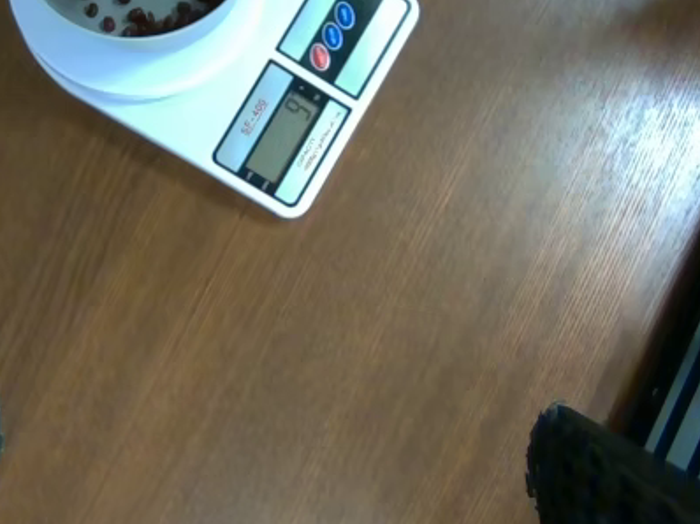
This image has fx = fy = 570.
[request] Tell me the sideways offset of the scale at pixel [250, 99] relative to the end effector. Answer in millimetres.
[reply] 13 millimetres left.
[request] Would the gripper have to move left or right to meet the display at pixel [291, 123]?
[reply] Looks like right.
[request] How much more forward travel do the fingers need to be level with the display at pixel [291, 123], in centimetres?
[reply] 25.0 centimetres.
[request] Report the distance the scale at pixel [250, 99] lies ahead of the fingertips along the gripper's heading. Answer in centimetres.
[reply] Something like 25.4 centimetres.
